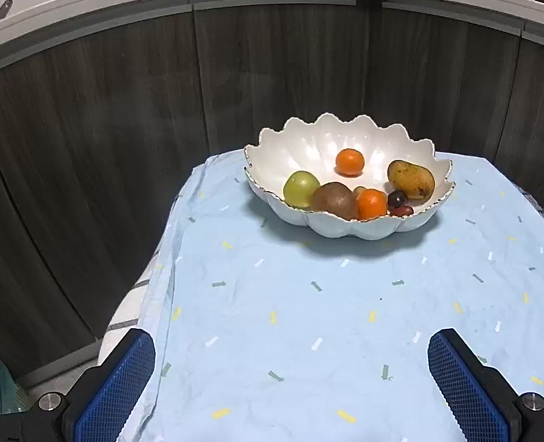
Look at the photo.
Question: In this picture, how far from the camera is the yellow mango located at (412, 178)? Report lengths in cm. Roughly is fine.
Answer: 41

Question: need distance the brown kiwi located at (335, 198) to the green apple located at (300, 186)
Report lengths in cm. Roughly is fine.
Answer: 6

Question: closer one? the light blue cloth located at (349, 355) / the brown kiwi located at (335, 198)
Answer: light blue cloth

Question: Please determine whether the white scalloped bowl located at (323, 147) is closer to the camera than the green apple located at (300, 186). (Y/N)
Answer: N

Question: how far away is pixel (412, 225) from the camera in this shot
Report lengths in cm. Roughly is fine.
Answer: 36

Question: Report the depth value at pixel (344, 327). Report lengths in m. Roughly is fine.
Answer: 0.30

